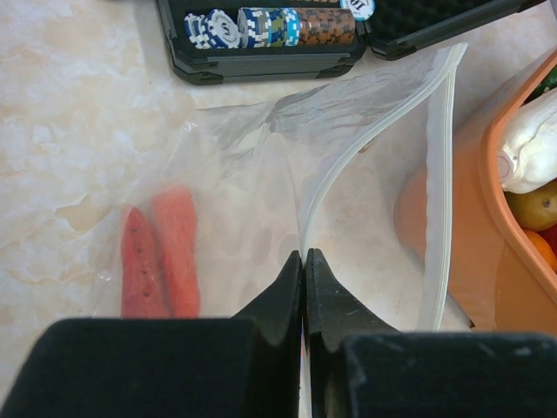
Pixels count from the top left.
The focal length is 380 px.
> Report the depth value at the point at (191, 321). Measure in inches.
~1.4 in
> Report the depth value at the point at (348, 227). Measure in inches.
~16.4 in
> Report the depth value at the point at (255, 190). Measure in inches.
~14.1 in
